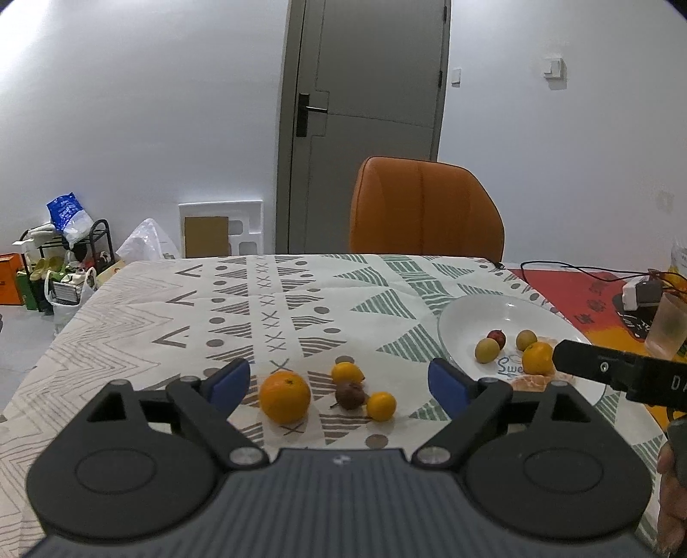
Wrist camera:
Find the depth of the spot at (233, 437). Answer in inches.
Approx. 2.6 inches
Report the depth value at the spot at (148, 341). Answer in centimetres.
Approx. 30.1 centimetres
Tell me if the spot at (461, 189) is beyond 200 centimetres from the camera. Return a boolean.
False
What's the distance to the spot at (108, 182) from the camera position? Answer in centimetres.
Approx. 135.9 centimetres
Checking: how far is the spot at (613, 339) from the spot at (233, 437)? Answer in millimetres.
Approx. 571 millimetres
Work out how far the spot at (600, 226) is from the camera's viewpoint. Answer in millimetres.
Approx. 733 millimetres
